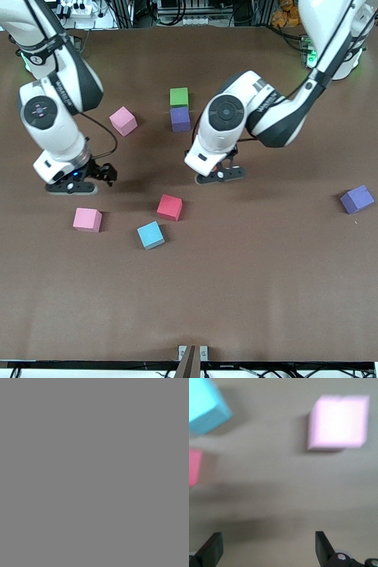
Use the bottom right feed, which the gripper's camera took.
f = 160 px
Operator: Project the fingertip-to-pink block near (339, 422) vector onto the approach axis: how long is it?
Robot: 2.1 in
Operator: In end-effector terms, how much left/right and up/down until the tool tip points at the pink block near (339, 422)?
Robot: 3.5 in right and 4.9 in up
